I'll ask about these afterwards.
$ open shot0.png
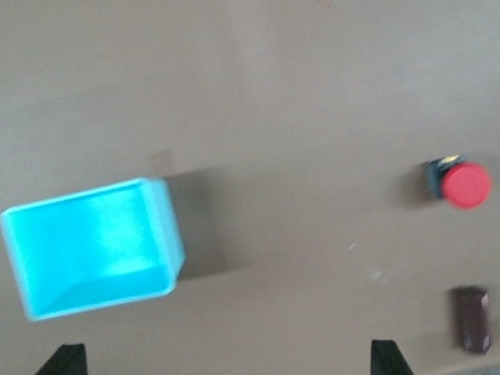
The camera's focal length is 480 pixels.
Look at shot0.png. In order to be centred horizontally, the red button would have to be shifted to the left.
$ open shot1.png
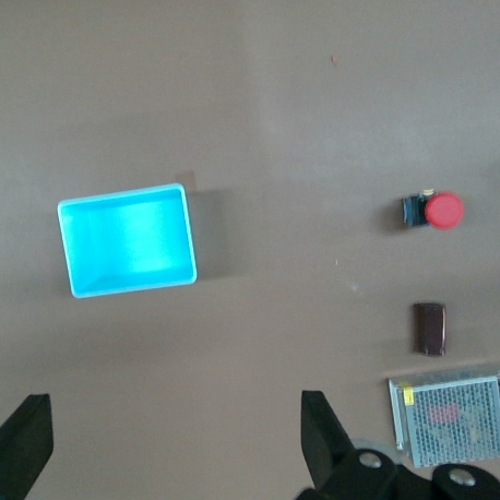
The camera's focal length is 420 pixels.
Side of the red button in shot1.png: right.
